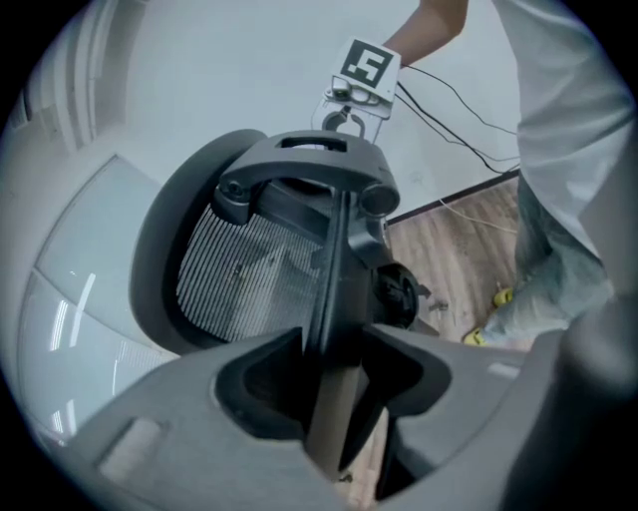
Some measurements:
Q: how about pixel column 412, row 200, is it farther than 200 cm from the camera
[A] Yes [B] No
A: [B]
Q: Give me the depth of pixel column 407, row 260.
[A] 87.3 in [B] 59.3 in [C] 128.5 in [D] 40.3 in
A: [D]
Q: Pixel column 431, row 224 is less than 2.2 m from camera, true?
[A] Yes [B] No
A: [A]
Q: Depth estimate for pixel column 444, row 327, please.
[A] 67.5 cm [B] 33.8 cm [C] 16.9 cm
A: [A]
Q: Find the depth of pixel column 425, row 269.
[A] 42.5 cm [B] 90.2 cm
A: [B]
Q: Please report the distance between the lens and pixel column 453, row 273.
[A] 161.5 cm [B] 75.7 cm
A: [B]
